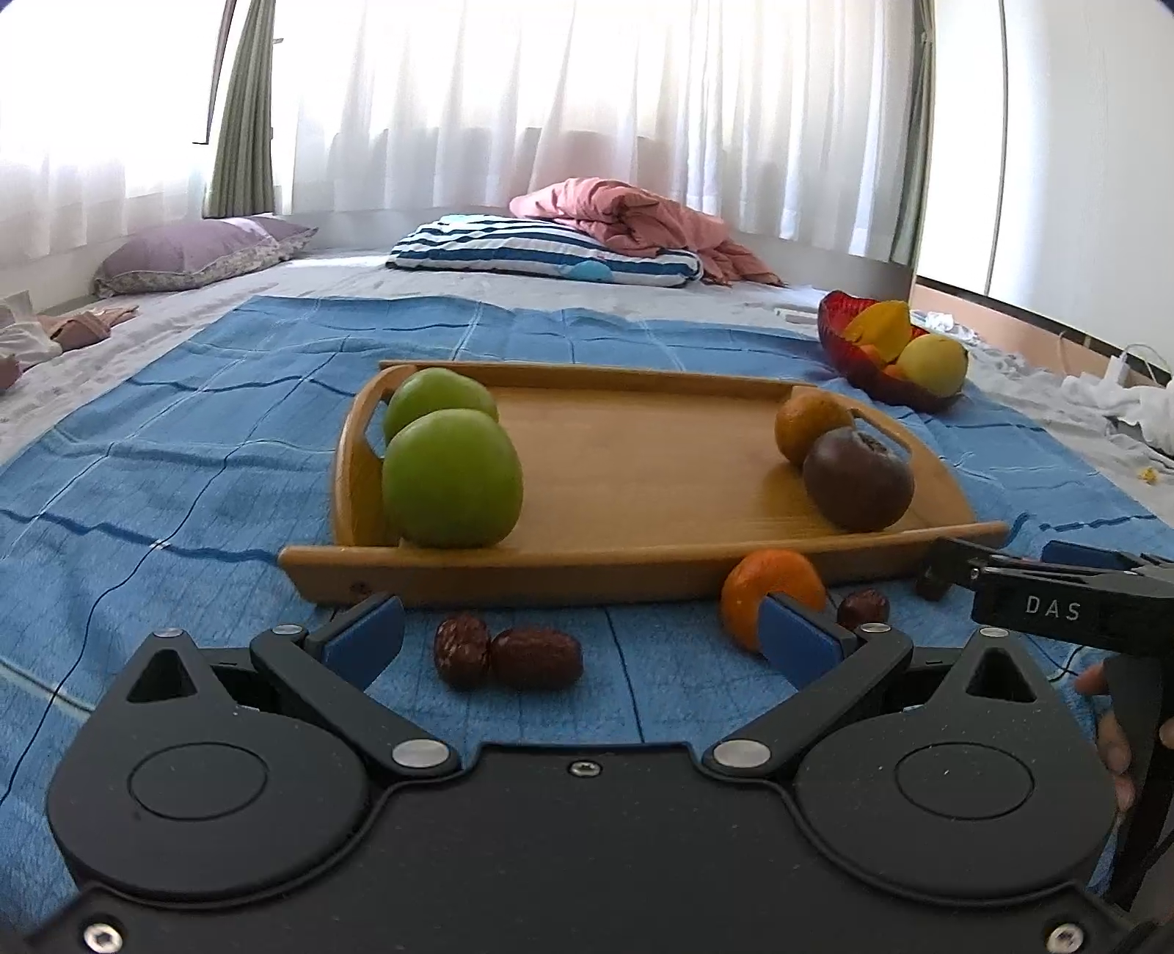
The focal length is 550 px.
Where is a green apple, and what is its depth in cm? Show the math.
Pixel: (450, 468)
Edges: (382, 478), (522, 478)
Apparent size = 522 − 382 = 140 px
True size ≈ 5.4 cm
Distance = focal length × true size / apparent size = 550 × 5.4 / 140 = 21.2 cm
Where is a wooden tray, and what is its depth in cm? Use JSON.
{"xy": [658, 478], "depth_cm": 31.0}
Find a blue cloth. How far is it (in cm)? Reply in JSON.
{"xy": [152, 511], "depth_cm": 22.5}
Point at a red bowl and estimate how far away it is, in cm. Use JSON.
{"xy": [837, 310], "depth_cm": 63.3}
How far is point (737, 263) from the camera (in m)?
1.51
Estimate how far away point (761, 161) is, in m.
1.56
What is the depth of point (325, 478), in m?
0.27
